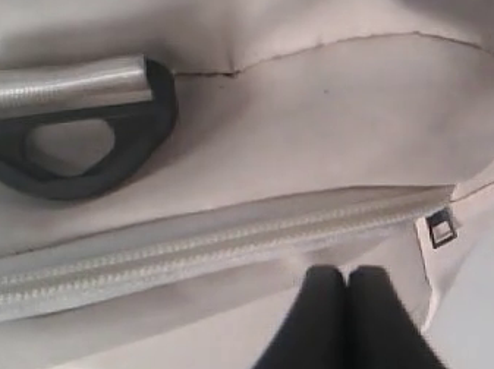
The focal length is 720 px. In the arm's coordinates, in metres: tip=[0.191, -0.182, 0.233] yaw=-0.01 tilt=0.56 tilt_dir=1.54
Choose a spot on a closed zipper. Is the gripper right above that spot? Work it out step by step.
Closed zipper: at (164, 261)
Spot straight below the gripper: (332, 292)
Offset right in the picture: about -0.042 m
Offset up in the picture: about 0.011 m
Picture right, in the arm's axes = (cos(yaw), sin(yaw)) = (cos(-0.01), sin(-0.01)) = (1.000, -0.010)
Picture up, in the arm's axes = (-sin(yaw), cos(yaw)) = (0.010, 1.000)
Move = offset right * picture right + offset up * picture up = -0.042 * (1.000, -0.010) + 0.011 * (0.010, 1.000) = (-0.042, 0.011) m
Goal = tip + move = (0.191, -0.182) + (-0.042, 0.011) = (0.149, -0.171) m
Distance to move = sqrt((-0.042)^2 + 0.011^2) = 0.043 m
Lined up (within 0.02 m)? 0.043 >= 0.02, so no
